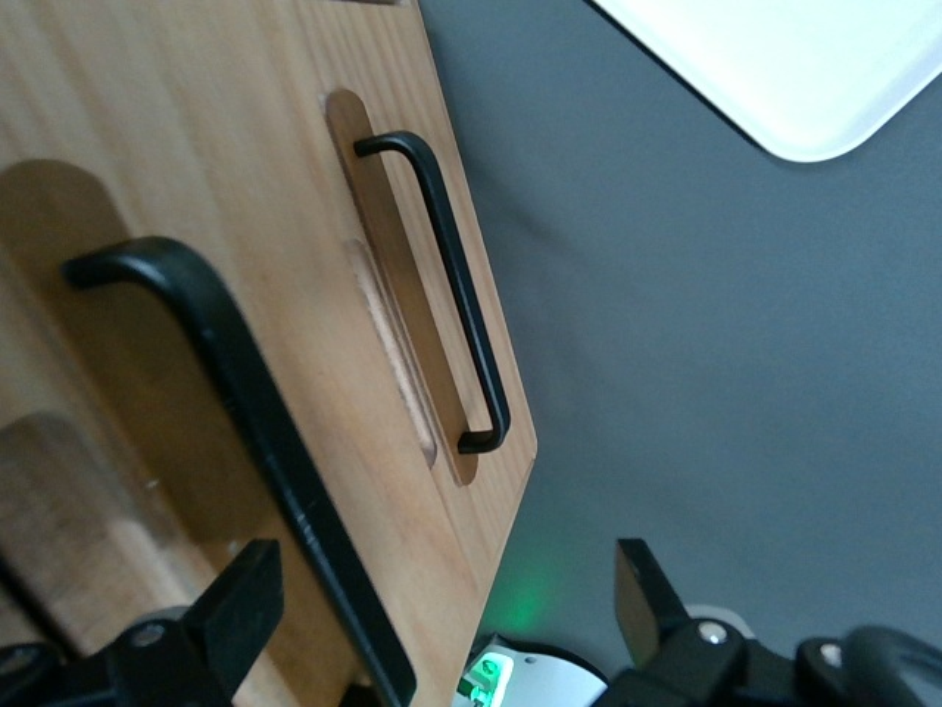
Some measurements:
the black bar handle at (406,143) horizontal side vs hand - left
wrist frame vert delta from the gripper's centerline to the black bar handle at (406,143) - up: 13.1cm
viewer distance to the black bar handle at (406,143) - 24.0cm
